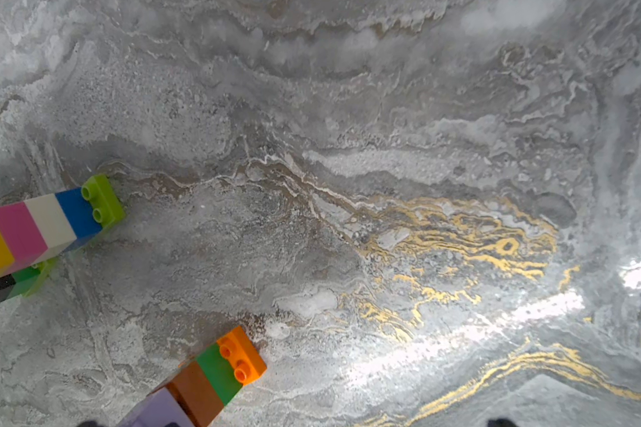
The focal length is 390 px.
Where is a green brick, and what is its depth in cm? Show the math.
Pixel: (213, 363)
Edges: (206, 350), (233, 396)
Apparent size = √((233 - 206)² + (396 - 350)²) = 53 px
Physical size ≈ 3.1 cm
Distance from the camera = focal length × physical size / apparent size = 390 × 3.1 / 53 = 22.8 cm
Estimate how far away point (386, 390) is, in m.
0.21
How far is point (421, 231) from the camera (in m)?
0.18
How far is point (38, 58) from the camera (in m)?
0.27
